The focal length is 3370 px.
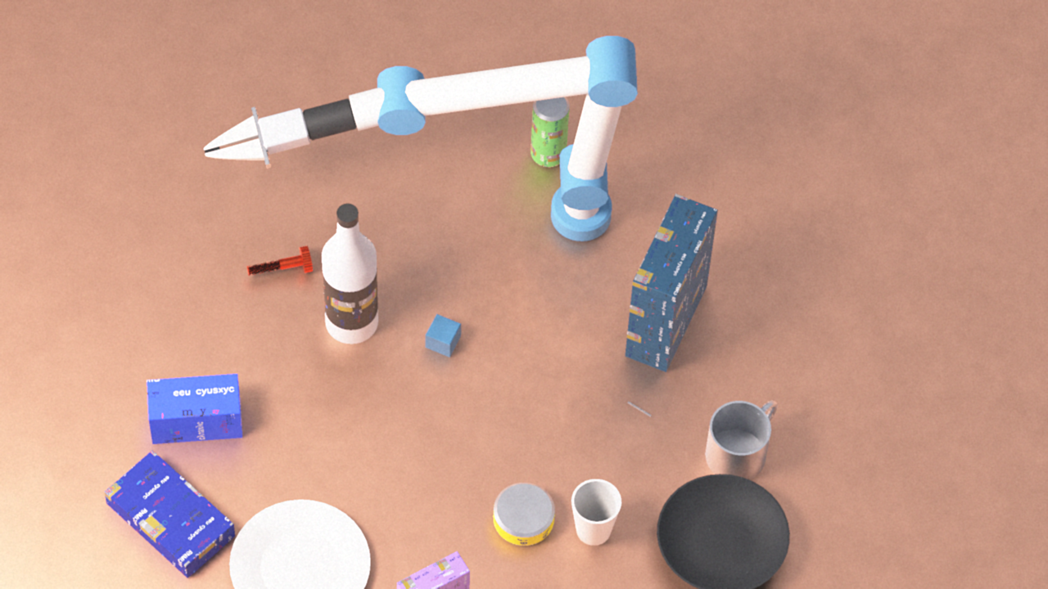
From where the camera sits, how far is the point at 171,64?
5.081m

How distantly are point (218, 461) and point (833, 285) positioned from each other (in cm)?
93.1

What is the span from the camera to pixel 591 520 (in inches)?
185.52

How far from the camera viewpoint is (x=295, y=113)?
187.88 inches

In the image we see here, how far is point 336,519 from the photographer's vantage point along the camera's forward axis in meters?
4.693

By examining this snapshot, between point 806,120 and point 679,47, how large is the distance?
0.747 ft

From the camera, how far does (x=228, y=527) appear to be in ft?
15.270

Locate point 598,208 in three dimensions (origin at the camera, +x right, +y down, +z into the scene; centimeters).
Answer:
(11.0, -12.6, 493.2)

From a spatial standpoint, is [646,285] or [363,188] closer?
[646,285]

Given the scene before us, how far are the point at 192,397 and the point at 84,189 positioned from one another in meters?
0.433

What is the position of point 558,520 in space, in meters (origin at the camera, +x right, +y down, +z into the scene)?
(0.049, 0.317, 4.716)

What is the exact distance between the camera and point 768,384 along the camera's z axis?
15.854 feet

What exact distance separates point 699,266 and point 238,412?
680mm

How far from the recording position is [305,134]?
15.631 feet

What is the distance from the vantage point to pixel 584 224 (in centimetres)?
491.7
